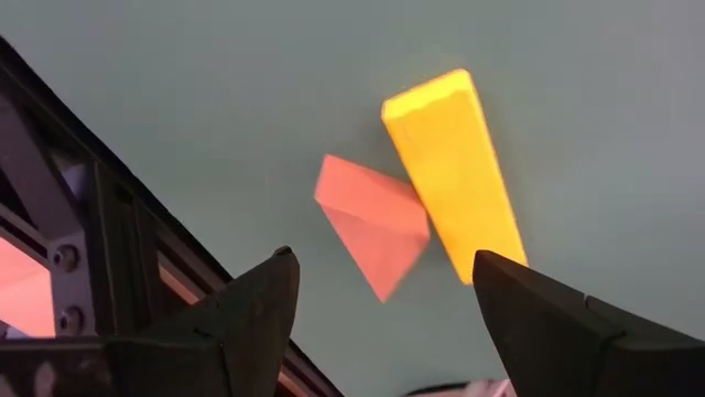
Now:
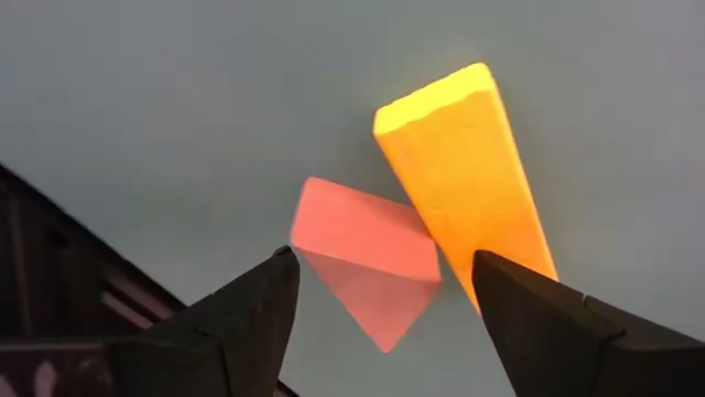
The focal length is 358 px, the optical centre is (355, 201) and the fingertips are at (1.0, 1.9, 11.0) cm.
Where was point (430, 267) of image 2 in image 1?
[422, 227]
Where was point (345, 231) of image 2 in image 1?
[355, 193]
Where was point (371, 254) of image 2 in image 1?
[376, 212]
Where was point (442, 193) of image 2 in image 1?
[434, 172]
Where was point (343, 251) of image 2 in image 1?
[354, 210]
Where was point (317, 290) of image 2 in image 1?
[332, 240]
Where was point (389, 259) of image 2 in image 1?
[389, 217]
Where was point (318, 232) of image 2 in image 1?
[336, 191]
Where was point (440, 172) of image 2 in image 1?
[433, 154]
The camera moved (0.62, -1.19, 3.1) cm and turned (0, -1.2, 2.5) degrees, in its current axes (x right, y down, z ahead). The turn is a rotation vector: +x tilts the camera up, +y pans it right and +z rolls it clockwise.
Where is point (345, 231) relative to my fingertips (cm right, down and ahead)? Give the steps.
In image 1: (355, 193)
Lens distortion: small
With the camera's turn undone = (355, 193) rotated by (0, 1.2, -2.5) degrees = (362, 193)
Parallax in y = 193 - 231 = -38 px
Pixels from centre = 193 - 201 = -8 px
Depth = (focal length * move down - pixels from centre * move ahead) / parallax = (358 * (-1.19) - (-8) * 3.1) / (-38) = (-426.02 - (-24.8)) / (-38) = -401.22 / (-38) = 10.6 cm
Right of the camera = (x - centre x) * depth / focal length = (345 - 355) * 10.6 / 358 = -0.3 cm
Down from the camera = (y - centre y) * depth / focal length = (231 - 201) * 10.6 / 358 = 0.9 cm
From the fingertips = (right, down, depth) - fingertips = (-0.3, 0.9, 10.6) - (1.0, 1.9, 11.0) = (-1.3, -1.0, -0.4) cm
If I closed now, would that point be between the fingertips? maybe
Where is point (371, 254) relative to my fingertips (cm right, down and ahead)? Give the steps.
In image 1: (376, 212)
Lens distortion: small
With the camera's turn undone = (376, 212) rotated by (0, 1.2, -2.5) degrees = (384, 211)
Parallax in y = 211 - 254 = -43 px
Pixels from centre = 211 - 201 = 10 px
Depth = (focal length * move down - pixels from centre * move ahead) / parallax = (358 * (-1.19) - 10 * 3.1) / (-43) = (-426.02 - 31) / (-43) = -457.02 / (-43) = 10.6 cm
Right of the camera = (x - centre x) * depth / focal length = (371 - 355) * 10.6 / 358 = 0.5 cm
Down from the camera = (y - centre y) * depth / focal length = (254 - 201) * 10.6 / 358 = 1.6 cm
From the fingertips = (right, down, depth) - fingertips = (0.5, 1.6, 10.6) - (1.0, 1.9, 11.0) = (-0.5, -0.3, -0.4) cm
If I closed now, would that point be between the fingertips? yes
